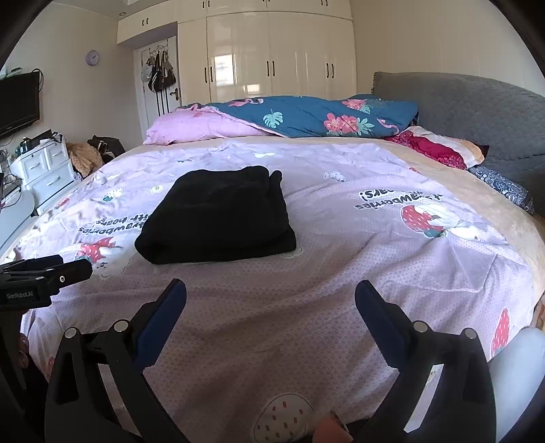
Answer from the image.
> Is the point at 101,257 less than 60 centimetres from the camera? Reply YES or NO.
YES
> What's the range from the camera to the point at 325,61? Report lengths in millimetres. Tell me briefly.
The estimated depth of the point at 325,61 from the camera is 2103 millimetres.
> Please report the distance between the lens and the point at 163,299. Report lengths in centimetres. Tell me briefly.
The point at 163,299 sits 8.2 centimetres from the camera.
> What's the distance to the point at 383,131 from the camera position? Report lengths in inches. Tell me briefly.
Along the camera's viewing axis, the point at 383,131 is 40.2 inches out.
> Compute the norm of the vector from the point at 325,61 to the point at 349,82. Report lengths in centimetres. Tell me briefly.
The Euclidean distance from the point at 325,61 to the point at 349,82 measures 45.5 centimetres.
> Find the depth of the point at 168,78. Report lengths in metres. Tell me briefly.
In this image, the depth of the point at 168,78 is roughly 2.277 metres.
